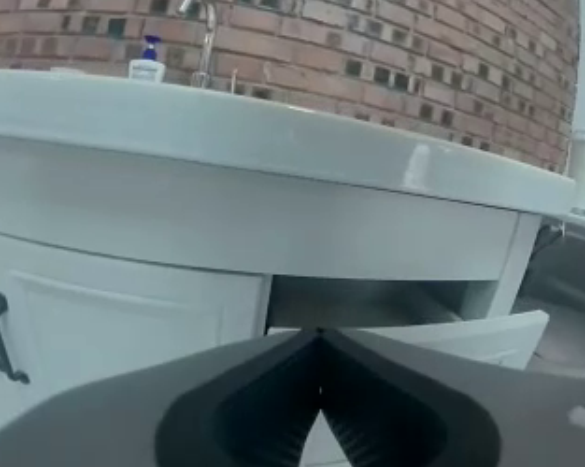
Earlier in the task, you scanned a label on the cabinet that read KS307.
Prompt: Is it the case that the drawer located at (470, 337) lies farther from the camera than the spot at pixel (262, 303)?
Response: Nope.

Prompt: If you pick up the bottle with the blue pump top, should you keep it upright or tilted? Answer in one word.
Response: Upright

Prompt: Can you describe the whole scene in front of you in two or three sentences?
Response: A white counter with white cabinetry below it stands in front of a brick wall. A pump bottle and a metal faucet are on top of the counter. Below, one compartment is open, and dark gripper fingers reach in from the bottom of the view.

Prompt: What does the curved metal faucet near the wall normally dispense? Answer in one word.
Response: Water

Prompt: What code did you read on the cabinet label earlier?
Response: KS307

